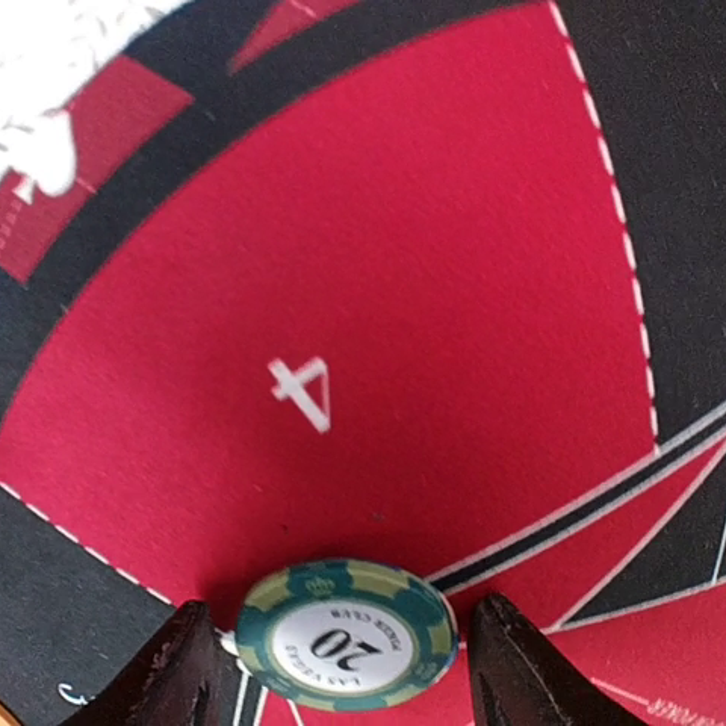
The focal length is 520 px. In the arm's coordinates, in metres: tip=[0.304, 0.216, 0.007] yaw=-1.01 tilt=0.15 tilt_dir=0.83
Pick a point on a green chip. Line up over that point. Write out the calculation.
Green chip: at (336, 634)
Going straight down, the gripper lands at: (344, 622)
Error right in the picture ≈ -0.001 m
Error up in the picture ≈ 0.006 m, ignoring height (the point only appears below the landing spot because of the viewpoint)
Picture right, in the arm's axes = (cos(yaw), sin(yaw)) = (cos(-1.01), sin(-1.01)) = (0.532, -0.847)
Picture up, in the arm's axes = (-sin(yaw), cos(yaw)) = (0.847, 0.532)
Move = error right * picture right + error up * picture up = -0.001 * (0.532, -0.847) + 0.006 * (0.847, 0.532) = (0.005, 0.004) m
Goal = tip + move = (0.304, 0.216) + (0.005, 0.004) = (0.309, 0.220) m
Length of the move = sqrt(0.005^2 + 0.004^2) = 0.006 m
Lined up before the move (within 0.02 m)? 0.006 < 0.02, so yes
